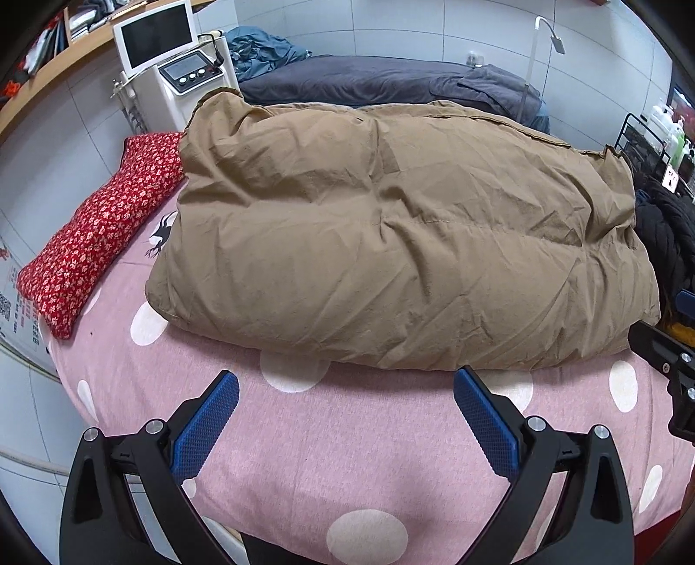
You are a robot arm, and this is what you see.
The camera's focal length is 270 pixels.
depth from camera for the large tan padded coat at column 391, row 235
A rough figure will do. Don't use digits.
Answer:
Eighteen centimetres.
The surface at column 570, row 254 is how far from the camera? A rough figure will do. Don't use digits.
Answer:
Seventeen centimetres.
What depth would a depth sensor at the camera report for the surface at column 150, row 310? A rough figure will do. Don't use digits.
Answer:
Twenty-seven centimetres.
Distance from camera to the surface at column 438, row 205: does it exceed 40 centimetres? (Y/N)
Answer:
N.
